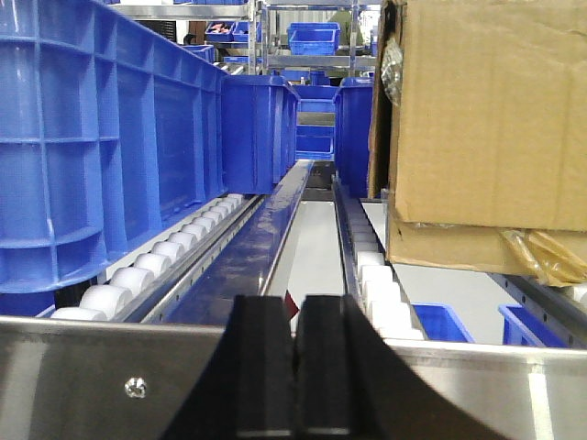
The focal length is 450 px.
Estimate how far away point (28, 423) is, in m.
0.196
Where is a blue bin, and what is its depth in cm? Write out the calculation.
Pixel: (260, 114)
Edge pixels: (260, 76), (260, 193)
Apparent size = 193 - 76 = 117 px
Actual size ≈ 16.7 cm
Depth = focal length * actual size / apparent size = 450 * 16.7 / 117 = 64.2 cm
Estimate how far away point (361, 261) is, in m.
0.358
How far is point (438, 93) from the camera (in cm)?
31.2
